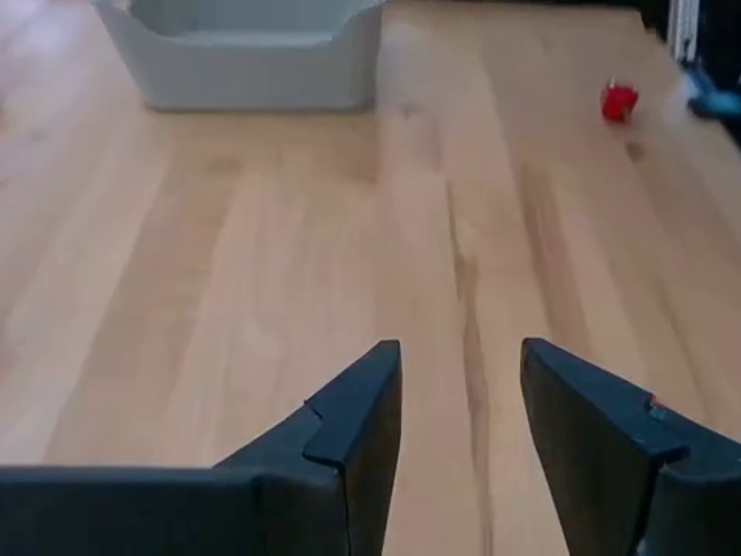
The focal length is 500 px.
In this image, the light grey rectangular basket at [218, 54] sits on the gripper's left.
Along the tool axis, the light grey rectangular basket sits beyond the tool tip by 27.1 centimeters.
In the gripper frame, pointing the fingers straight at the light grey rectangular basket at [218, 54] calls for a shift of 14.2 centimeters to the left and 8.6 centimeters up.
